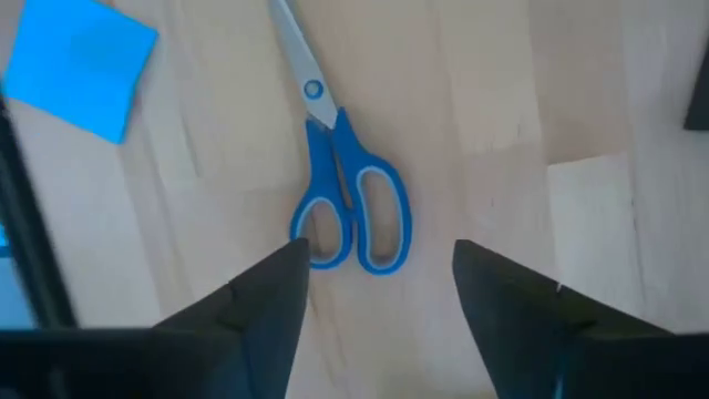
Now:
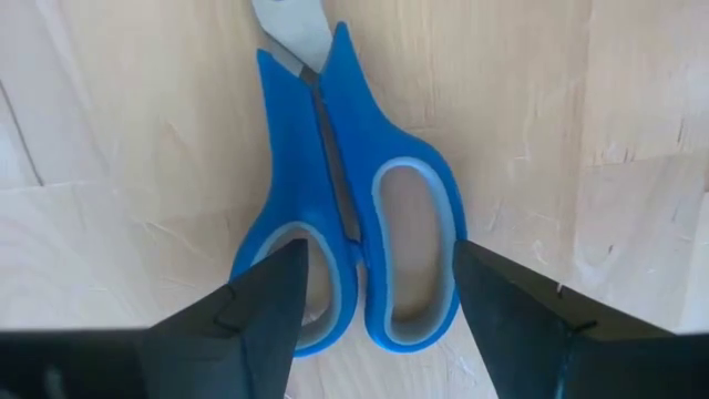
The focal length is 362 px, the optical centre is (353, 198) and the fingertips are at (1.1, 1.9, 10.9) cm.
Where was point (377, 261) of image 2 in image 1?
[361, 221]
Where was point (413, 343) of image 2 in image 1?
[385, 267]
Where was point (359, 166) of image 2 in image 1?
[350, 171]
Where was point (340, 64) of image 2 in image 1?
[341, 126]
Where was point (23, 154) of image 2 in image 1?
[192, 162]
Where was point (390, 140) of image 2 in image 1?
[363, 156]
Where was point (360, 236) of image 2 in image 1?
[353, 206]
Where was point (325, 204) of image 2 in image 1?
[334, 189]
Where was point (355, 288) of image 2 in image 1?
[350, 235]
